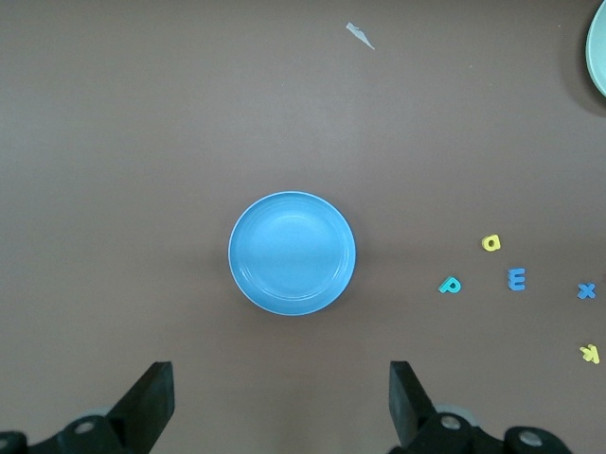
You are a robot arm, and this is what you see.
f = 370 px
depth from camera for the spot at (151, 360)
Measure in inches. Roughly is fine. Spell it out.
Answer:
Twenty-five inches.
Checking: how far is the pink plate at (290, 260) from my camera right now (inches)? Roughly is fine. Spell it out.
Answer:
Not found.
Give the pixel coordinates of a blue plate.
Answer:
(292, 253)
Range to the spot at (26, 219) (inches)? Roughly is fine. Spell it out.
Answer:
Twenty-three inches.
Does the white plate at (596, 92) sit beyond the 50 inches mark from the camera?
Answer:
Not visible.
